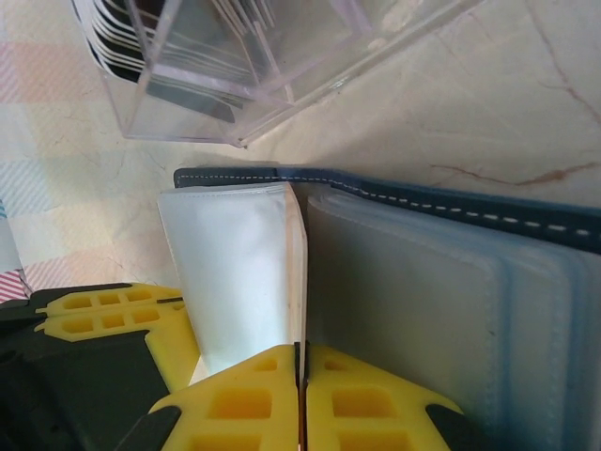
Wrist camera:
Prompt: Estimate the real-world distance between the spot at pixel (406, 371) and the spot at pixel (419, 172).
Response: Roughly 4.8 cm in a straight line.

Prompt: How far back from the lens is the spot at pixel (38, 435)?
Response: 12.3 cm.

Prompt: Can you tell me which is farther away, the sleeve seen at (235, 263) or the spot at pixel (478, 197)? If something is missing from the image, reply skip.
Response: My answer is the sleeve seen at (235, 263).

